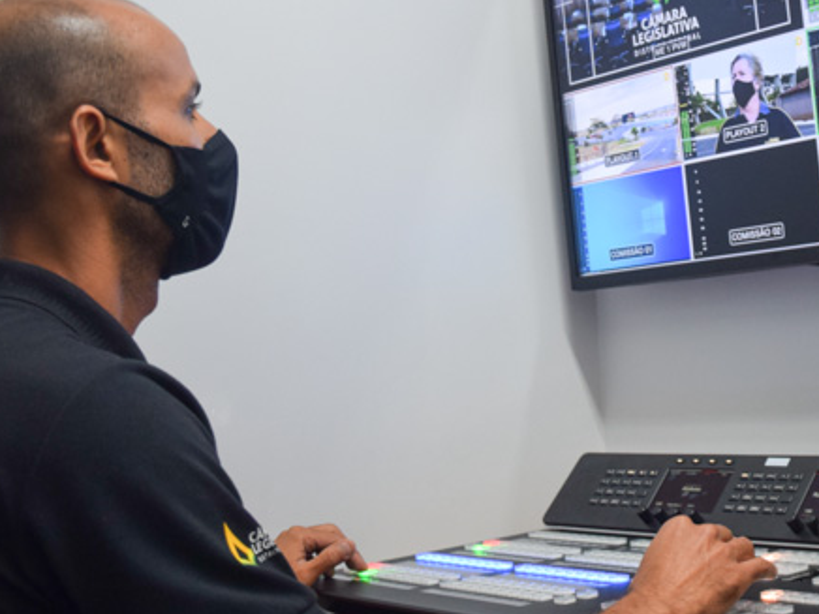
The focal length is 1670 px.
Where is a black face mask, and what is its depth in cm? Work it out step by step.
Location: (192, 199)
Edge pixels: (188, 147), (198, 267)
Apparent span = √((198 - 188)² + (267 - 147)²) = 120 px
Physical span ≈ 11.4 cm
Depth = focal length · physical span / apparent span = 1670 · 11.4 / 120 = 158.7 cm
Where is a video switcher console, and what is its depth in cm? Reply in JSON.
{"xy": [791, 515], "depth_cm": 172.6}
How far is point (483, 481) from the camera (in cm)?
227.2
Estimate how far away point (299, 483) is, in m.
2.042
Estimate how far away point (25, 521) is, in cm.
124.1
